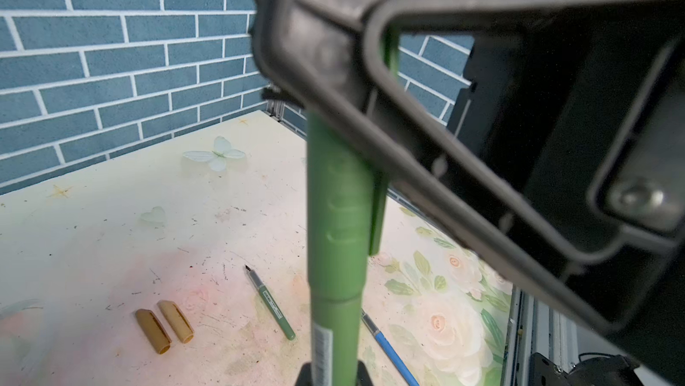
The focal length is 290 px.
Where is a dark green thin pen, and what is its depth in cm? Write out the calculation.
Location: (265, 295)
Edges: (247, 266), (293, 339)
Size in the image = √((293 − 247)² + (339 − 266)²) = 86 px
Physical size ≈ 12.1 cm
Depth = focal length × physical size ÷ size in the image = 290 × 12.1 ÷ 86 = 40.8 cm
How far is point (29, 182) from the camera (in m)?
0.43
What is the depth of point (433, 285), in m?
0.52
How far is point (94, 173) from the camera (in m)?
0.48
